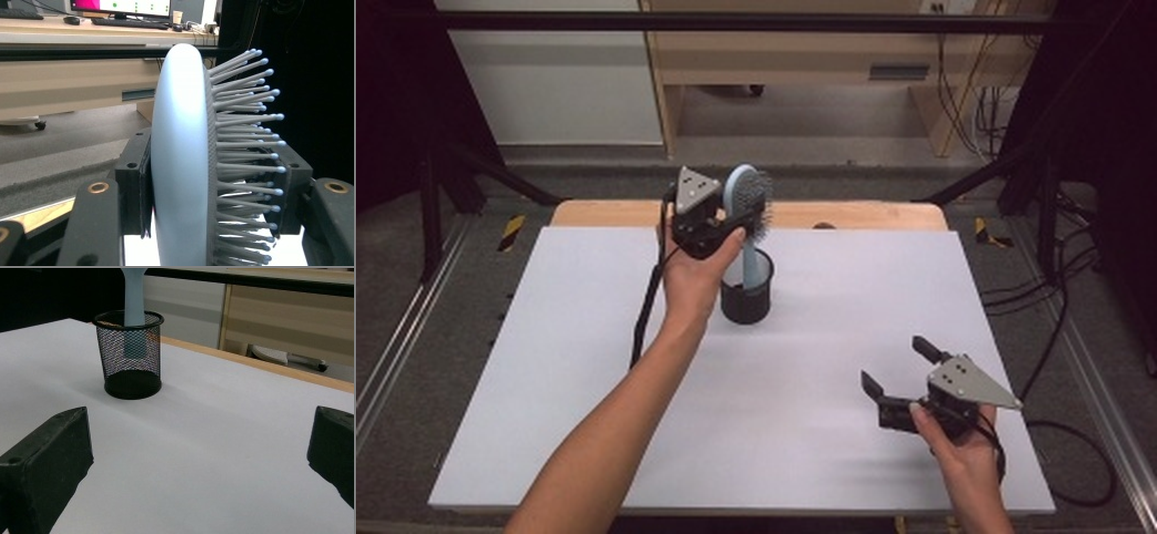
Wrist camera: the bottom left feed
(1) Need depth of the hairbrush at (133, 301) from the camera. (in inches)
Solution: 12.3 inches
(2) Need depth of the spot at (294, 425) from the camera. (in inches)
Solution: 11.4 inches
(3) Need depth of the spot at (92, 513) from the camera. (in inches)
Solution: 7.2 inches
